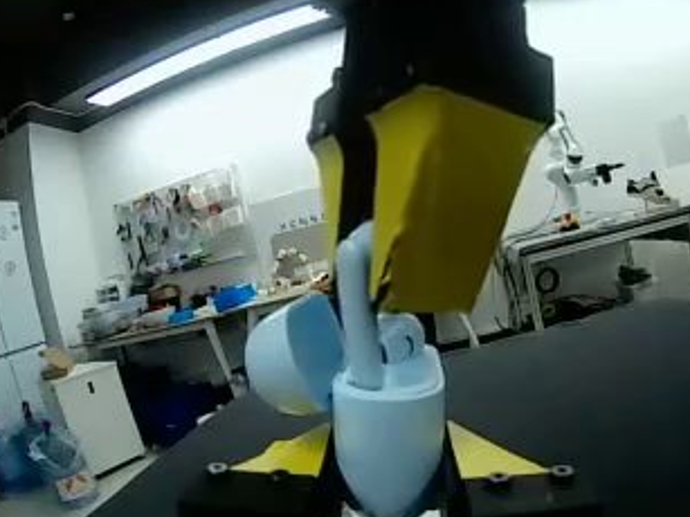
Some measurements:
The white earbud seen at <360, 297> and the spot at <574, 329>: which is further from the camera? spot at <574, 329>
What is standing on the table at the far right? It is a white robot arm.
how far the spot at <596, 124> from the white earbud seen at <360, 297>
Measure in cm. Just the number. 316.2
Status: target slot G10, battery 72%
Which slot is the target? Slot G10
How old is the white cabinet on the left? I can't tell its age from the photo.
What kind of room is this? It looks like a workshop or lab with white walls and cluttered benches.
Which object lies further away from the lens, the spot at <596, 124> or the spot at <634, 455>? spot at <596, 124>
